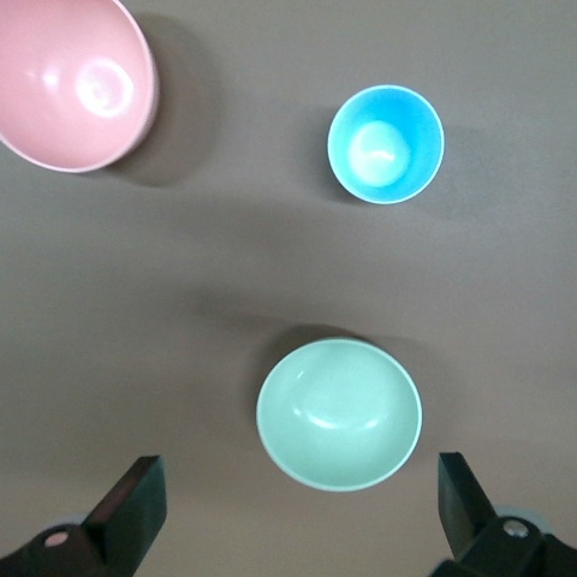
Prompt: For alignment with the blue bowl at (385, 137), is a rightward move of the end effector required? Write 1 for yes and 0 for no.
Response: 1

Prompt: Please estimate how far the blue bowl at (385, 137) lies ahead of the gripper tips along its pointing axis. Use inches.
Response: 9.4 inches

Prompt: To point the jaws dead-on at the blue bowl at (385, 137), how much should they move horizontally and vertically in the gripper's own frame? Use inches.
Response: right by 2.2 inches and up by 6.3 inches

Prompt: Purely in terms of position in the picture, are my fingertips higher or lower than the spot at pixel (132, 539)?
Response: higher

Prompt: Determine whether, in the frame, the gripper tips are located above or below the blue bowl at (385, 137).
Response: below

